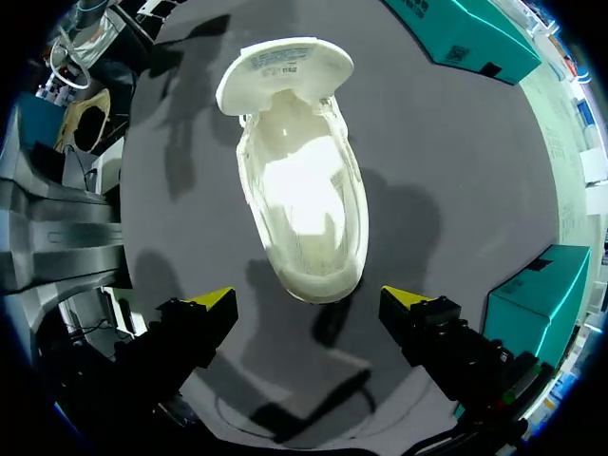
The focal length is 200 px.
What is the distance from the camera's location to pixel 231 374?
0.236 m

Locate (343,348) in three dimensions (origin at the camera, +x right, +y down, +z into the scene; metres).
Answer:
(0.047, 0.173, 0.226)

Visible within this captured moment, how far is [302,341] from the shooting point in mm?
230

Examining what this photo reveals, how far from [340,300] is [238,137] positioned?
0.246 m

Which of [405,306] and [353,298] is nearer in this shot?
[405,306]

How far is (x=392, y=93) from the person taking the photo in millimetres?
228

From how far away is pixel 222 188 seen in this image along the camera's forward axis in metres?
0.242

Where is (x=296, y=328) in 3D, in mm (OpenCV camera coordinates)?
(-15, 141, 231)

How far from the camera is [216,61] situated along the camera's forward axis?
25.1 centimetres

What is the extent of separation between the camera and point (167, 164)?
0.251 m

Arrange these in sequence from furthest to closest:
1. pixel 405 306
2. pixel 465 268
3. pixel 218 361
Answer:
pixel 218 361 > pixel 465 268 > pixel 405 306

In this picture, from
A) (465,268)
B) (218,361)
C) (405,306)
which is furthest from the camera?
(218,361)

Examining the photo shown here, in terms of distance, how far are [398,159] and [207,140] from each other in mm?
259

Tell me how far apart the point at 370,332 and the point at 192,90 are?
1.518 feet

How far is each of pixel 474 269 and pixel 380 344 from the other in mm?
174

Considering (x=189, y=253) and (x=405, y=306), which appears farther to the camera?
(x=189, y=253)

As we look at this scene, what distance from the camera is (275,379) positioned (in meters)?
0.231

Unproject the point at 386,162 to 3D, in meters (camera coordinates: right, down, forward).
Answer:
(0.095, -0.068, 0.227)

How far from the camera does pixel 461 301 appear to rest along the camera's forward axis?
8.38 inches

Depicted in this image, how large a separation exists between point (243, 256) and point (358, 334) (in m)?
0.179

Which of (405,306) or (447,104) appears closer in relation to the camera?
(405,306)

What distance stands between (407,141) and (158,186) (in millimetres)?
369

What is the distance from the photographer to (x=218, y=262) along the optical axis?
24.0 cm
